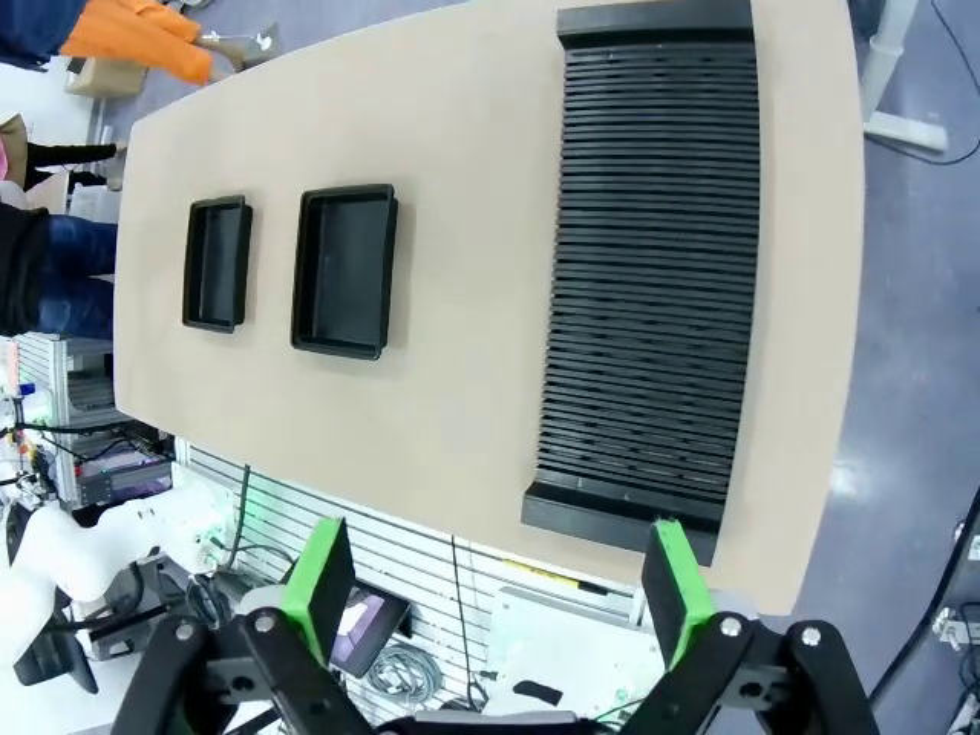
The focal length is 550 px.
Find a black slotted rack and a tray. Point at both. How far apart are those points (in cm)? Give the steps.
Black slotted rack: at (659, 198), depth ≈ 43.3 cm
Tray: at (345, 248), depth ≈ 62.2 cm
Difference across the image ≈ 31.5 cm
Depth difference = 62.2 - 43.3 = 18.9 cm
Total distance = √(difference across the image² + depth difference²) = √(31.5² + 18.9²) = 36.7 cm
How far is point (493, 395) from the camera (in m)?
0.551
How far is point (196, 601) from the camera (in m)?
1.085
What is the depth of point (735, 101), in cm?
39.0
